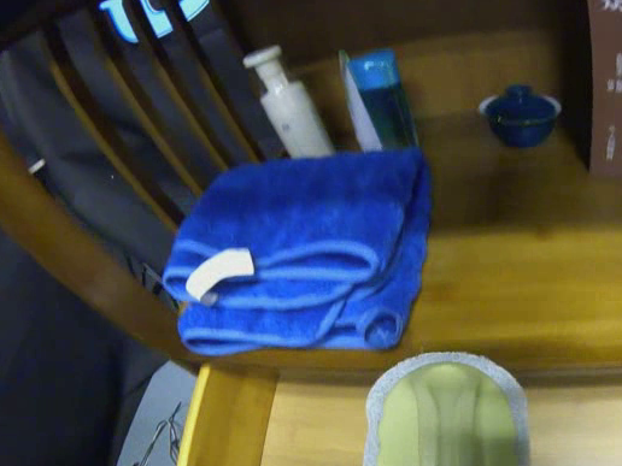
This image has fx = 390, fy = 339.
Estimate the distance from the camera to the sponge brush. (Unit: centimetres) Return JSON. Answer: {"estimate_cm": null}
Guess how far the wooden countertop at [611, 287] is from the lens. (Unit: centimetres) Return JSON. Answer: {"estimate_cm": 19.2}
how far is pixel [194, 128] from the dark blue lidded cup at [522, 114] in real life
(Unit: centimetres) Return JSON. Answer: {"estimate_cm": 29.5}
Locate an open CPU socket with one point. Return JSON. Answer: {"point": null}
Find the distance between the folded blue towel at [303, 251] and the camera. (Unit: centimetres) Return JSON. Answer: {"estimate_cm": 24.5}
